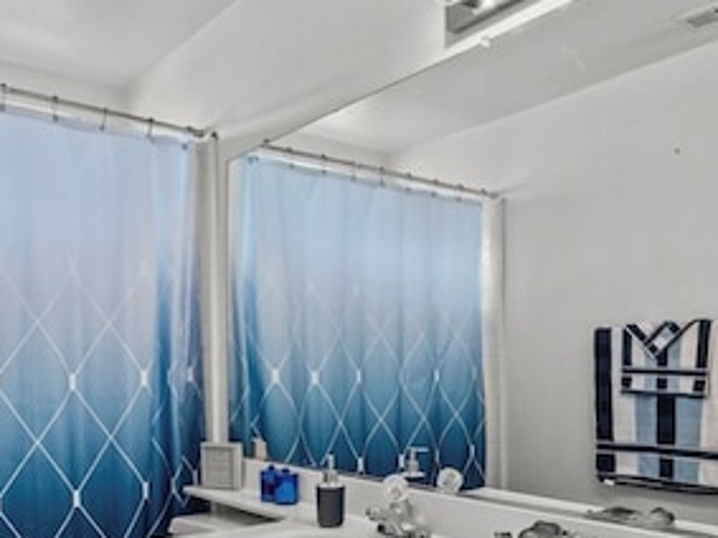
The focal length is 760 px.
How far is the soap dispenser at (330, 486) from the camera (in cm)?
189.6
